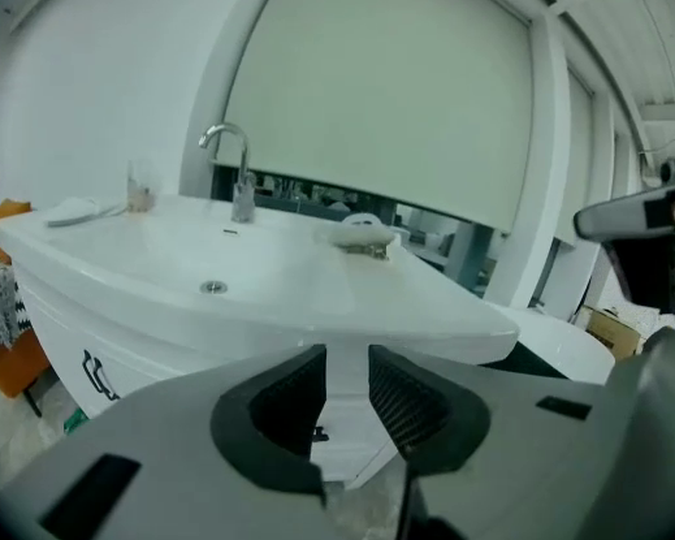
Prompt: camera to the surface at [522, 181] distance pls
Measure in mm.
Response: 780

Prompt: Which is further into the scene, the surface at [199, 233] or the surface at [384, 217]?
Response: surface at [384, 217]

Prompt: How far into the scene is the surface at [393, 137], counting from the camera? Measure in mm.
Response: 674

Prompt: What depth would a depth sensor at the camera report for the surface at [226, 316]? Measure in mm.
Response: 150

